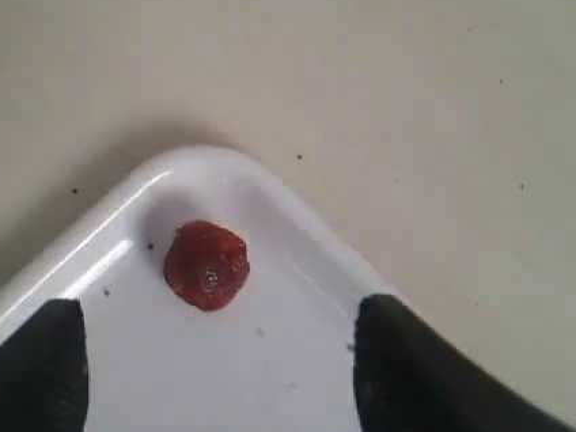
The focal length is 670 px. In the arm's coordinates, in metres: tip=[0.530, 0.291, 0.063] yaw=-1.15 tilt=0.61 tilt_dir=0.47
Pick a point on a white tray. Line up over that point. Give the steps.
White tray: at (222, 410)
Spot straight below the gripper: (222, 341)
Gap right in the image ≈ 0.000 m
Gap up in the image ≈ -0.020 m
Image right, in the arm's axes = (cos(yaw), sin(yaw)) = (cos(-1.15), sin(-1.15)) = (0.408, -0.913)
Image up, in the arm's axes = (-sin(yaw), cos(yaw)) = (0.913, 0.408)
Move = gap right * image right + gap up * image up = 0.000 * (0.408, -0.913) + (-0.020) * (0.913, 0.408) = (-0.018, -0.008) m
New position = tip + move = (0.530, 0.291) + (-0.018, -0.008) = (0.512, 0.283) m
Length of the move = sqrt((-0.018)^2 + (-0.008)^2) = 0.01970 m
Already lined up (within 0.02 m)? 0.01970 < 0.02, so yes
